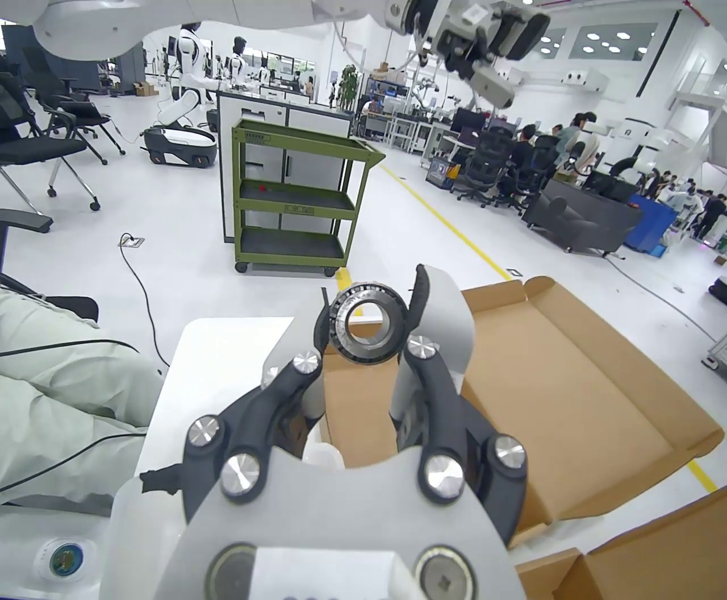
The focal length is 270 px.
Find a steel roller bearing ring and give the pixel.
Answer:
(370, 330)

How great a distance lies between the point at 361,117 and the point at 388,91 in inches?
26.83

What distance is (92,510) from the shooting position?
1.447ft

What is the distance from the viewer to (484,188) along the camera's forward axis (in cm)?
332.0

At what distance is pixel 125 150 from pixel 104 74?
2.911 m

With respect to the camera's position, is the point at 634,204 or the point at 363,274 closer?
the point at 363,274

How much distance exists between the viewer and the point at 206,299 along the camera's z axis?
52.99 inches

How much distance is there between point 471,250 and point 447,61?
220.2cm

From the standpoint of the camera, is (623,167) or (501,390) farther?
(623,167)

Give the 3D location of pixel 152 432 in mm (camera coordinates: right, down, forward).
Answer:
(-259, 186, 336)

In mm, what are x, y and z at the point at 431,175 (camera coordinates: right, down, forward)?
(1109, -1605, 3829)

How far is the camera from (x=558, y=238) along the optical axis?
110.90 inches

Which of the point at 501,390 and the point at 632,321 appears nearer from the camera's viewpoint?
the point at 501,390

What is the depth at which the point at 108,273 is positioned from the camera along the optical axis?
1.352m

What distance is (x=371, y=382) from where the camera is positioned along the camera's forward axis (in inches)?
17.31

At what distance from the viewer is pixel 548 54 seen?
15.631 ft

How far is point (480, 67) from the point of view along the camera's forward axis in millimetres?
262

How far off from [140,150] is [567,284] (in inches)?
175.16
